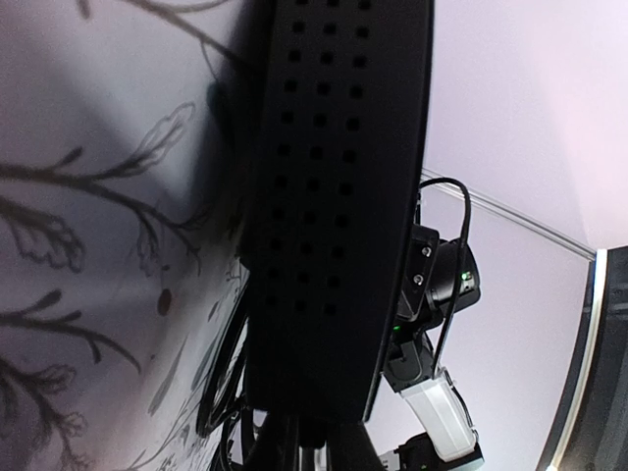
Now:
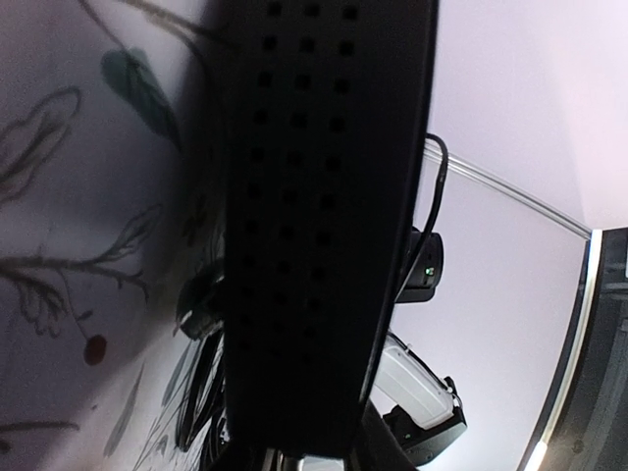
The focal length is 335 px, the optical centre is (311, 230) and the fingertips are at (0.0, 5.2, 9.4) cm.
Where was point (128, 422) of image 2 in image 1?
[168, 389]
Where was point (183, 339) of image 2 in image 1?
[214, 327]
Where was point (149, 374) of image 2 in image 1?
[188, 349]
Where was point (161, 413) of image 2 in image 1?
[189, 397]
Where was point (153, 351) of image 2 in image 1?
[194, 327]
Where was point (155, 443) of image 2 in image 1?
[181, 427]
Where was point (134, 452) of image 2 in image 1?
[166, 426]
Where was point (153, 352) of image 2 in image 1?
[194, 328]
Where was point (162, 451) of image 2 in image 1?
[184, 441]
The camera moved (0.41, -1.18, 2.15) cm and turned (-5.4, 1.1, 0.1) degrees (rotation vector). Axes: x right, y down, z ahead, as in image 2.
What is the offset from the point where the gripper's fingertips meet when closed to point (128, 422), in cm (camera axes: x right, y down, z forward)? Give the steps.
Same point in image 1: (168, 389)
Lens distortion: too large to triangulate
Depth: about 7.5 cm
Right of the camera: about -5.3 cm
Down from the camera: about 5.5 cm
Offset = (right, down, depth) - fingertips = (-5.3, 5.5, 7.5) - (0.0, 5.2, 9.4) = (-5.3, 0.3, -1.9) cm
Is that point where the fingertips would close? no
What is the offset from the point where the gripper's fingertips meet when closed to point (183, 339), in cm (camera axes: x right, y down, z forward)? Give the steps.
Same point in image 1: (214, 327)
Lens distortion: significant, but it mostly cancels in the depth
With the camera's turn undone = (214, 327) rotated by (5.4, -1.1, -0.1) degrees = (209, 294)
Parallax in y = 294 - 339 = -45 px
Pixels from centre = 294 - 230 = 64 px
Depth = (focal length * move down - pixels from centre * move ahead) / parallax = (335 * (-1.18) - 64 * 2.15) / (-45) = (-395.3 - 137.6) / (-45) = -532.9 / (-45) = 11.8 cm
Right of the camera: about -4.9 cm
Down from the camera: about 4.2 cm
Offset = (right, down, depth) - fingertips = (-4.9, 4.2, 11.8) - (0.0, 5.2, 9.4) = (-4.9, -1.0, 2.4) cm
Is that point where the fingertips would close? no
